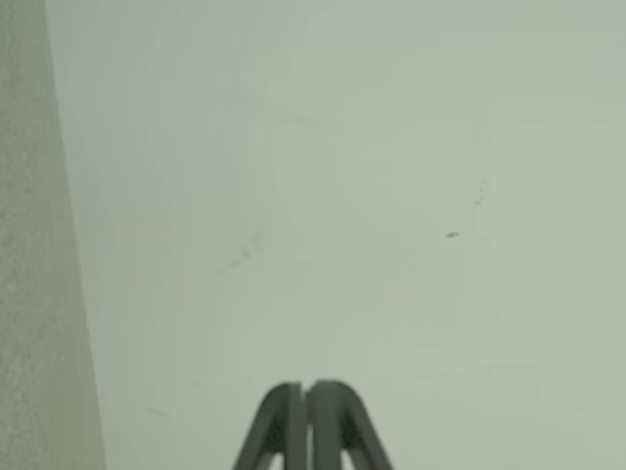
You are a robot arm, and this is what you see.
Q: I want to know how far the spot at <587, 313> is from the camera. Tell me briefly.
A: Approximately 0.610 m.
Q: Work out how far the spot at <495, 255> is from the camera's viewpoint. Answer in a sentence.
A: The depth is 0.590 m.
Q: Checking: how far is the spot at <302, 66> from the spot at <587, 313>? Answer in a sentence.
A: I get 0.296 m.
Q: What is the depth value of the spot at <441, 238>? Answer in a sentence.
A: The depth is 0.584 m.
